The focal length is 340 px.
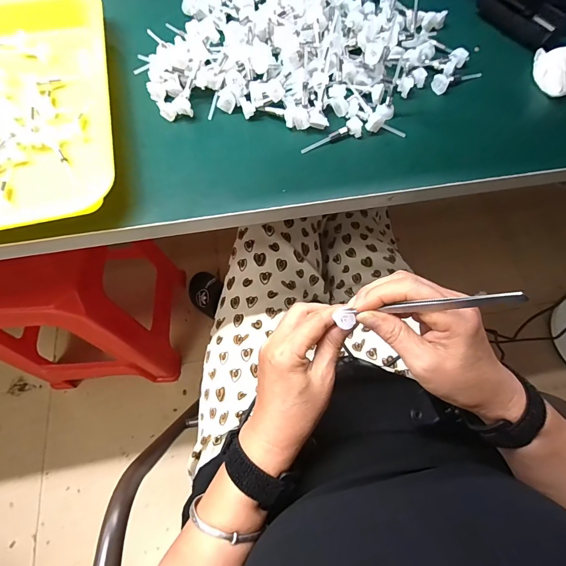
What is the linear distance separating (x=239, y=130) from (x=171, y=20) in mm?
207

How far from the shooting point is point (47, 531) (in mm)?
815

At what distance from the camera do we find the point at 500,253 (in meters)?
0.975

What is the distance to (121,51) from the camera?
0.411 m

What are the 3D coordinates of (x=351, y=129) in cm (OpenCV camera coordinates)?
(7.2, -15.9, 35.5)

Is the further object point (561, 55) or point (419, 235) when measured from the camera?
point (419, 235)

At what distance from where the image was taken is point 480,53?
0.416m

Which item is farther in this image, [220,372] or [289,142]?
[220,372]

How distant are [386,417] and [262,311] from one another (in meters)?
0.202

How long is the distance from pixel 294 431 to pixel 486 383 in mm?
146

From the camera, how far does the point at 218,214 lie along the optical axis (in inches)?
12.32

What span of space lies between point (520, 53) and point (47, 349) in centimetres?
120.8

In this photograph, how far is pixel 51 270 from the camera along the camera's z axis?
55.8 cm

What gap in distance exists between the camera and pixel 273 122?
0.365 metres

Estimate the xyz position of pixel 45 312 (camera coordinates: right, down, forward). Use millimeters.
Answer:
(-407, 52, 585)

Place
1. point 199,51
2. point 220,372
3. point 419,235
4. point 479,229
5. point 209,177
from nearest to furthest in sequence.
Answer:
point 209,177 < point 199,51 < point 220,372 < point 479,229 < point 419,235

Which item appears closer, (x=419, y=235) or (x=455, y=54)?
(x=455, y=54)

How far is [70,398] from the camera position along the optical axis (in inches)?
36.64

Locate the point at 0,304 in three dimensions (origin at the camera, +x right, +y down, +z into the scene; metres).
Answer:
(-0.465, 0.036, 0.563)

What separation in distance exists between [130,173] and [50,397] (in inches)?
35.18

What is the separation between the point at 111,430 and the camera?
898 millimetres

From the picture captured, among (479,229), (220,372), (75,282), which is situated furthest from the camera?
(479,229)

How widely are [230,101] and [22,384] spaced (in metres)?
1.030
